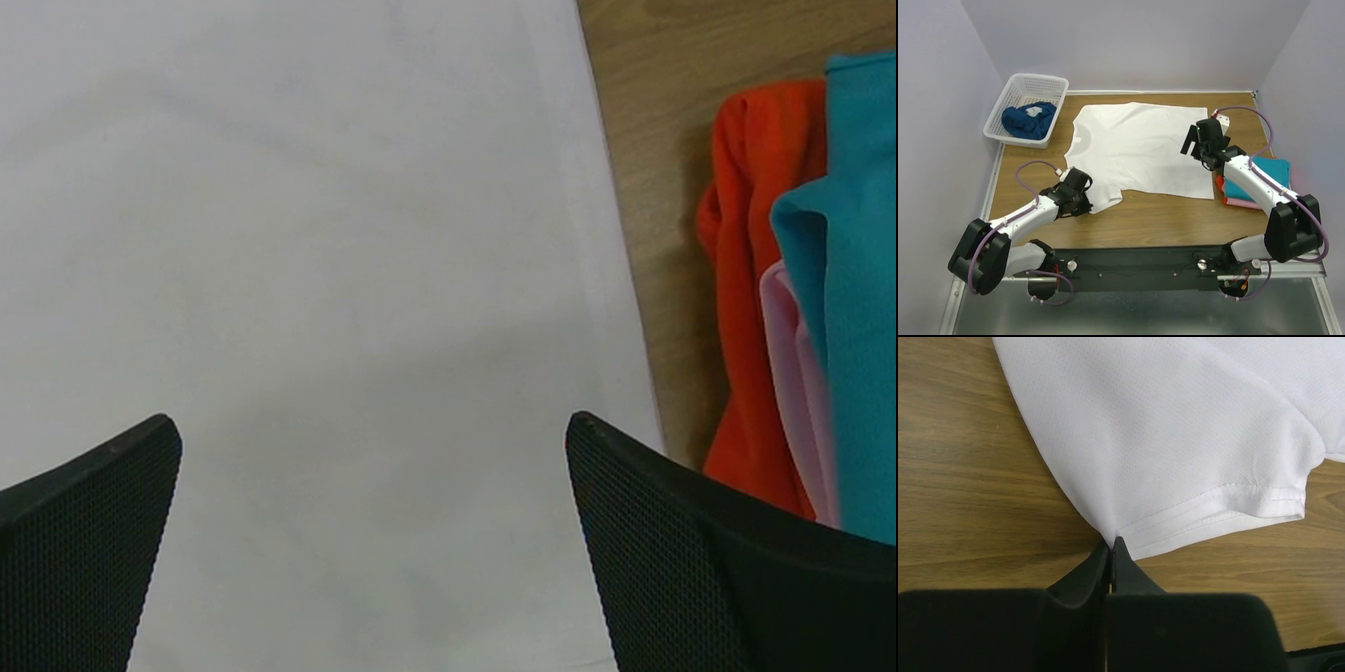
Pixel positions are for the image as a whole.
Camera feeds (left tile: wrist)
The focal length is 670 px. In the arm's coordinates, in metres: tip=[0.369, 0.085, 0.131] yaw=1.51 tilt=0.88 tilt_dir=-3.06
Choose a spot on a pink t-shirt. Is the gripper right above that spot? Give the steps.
Pink t-shirt: pixel (792, 372)
Going straight down, the gripper lands at: (429, 392)
Error right in the image ~ 0.115 m
Error up in the image ~ 0.009 m
Image right, in the arm's axes = (cos(yaw), sin(yaw)) = (cos(1.51), sin(1.51)) = (0.061, 0.998)
Image up, in the arm's axes = (-sin(yaw), cos(yaw)) = (-0.998, 0.061)
Move = error right * image right + error up * image up = 0.115 * (0.061, 0.998) + 0.009 * (-0.998, 0.061) = (-0.002, 0.115) m
New position = tip + move = (0.369, 0.085) + (-0.002, 0.115) = (0.367, 0.200) m
Distance to move = sqrt((-0.002)**2 + 0.115**2) = 0.115 m
Lined up (within 0.02 m)? 0.115 >= 0.02, so no
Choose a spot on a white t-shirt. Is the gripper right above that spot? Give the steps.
White t-shirt: pixel (238, 238)
Going straight down, the gripper lands at: (429, 392)
Error right in the image ~ -0.077 m
Error up in the image ~ 0.062 m
Image right, in the arm's axes = (cos(yaw), sin(yaw)) = (cos(1.51), sin(1.51)) = (0.061, 0.998)
Image up, in the arm's axes = (-sin(yaw), cos(yaw)) = (-0.998, 0.061)
Move = error right * image right + error up * image up = -0.077 * (0.061, 0.998) + 0.062 * (-0.998, 0.061) = (-0.067, -0.073) m
New position = tip + move = (0.369, 0.085) + (-0.067, -0.073) = (0.302, 0.012) m
Distance to move = sqrt((-0.067)**2 + (-0.073)**2) = 0.099 m
Lined up (within 0.02 m)? 0.099 >= 0.02, so no
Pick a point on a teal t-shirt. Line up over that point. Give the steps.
Teal t-shirt: pixel (878, 306)
Going straight down, the gripper lands at: (429, 392)
Error right in the image ~ 0.119 m
Error up in the image ~ 0.027 m
Image right, in the arm's axes = (cos(yaw), sin(yaw)) = (cos(1.51), sin(1.51)) = (0.061, 0.998)
Image up, in the arm's axes = (-sin(yaw), cos(yaw)) = (-0.998, 0.061)
Move = error right * image right + error up * image up = 0.119 * (0.061, 0.998) + 0.027 * (-0.998, 0.061) = (-0.020, 0.120) m
New position = tip + move = (0.369, 0.085) + (-0.020, 0.120) = (0.349, 0.205) m
Distance to move = sqrt((-0.020)**2 + 0.120**2) = 0.122 m
Already lined up (within 0.02 m)? 0.122 >= 0.02, so no
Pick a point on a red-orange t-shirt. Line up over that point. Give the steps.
Red-orange t-shirt: pixel (741, 272)
Going straight down, the gripper lands at: (429, 392)
Error right in the image ~ 0.107 m
Error up in the image ~ 0.042 m
Image right, in the arm's axes = (cos(yaw), sin(yaw)) = (cos(1.51), sin(1.51)) = (0.061, 0.998)
Image up, in the arm's axes = (-sin(yaw), cos(yaw)) = (-0.998, 0.061)
Move = error right * image right + error up * image up = 0.107 * (0.061, 0.998) + 0.042 * (-0.998, 0.061) = (-0.035, 0.109) m
New position = tip + move = (0.369, 0.085) + (-0.035, 0.109) = (0.334, 0.194) m
Distance to move = sqrt((-0.035)**2 + 0.109**2) = 0.114 m
Already lined up (within 0.02 m)? 0.114 >= 0.02, so no
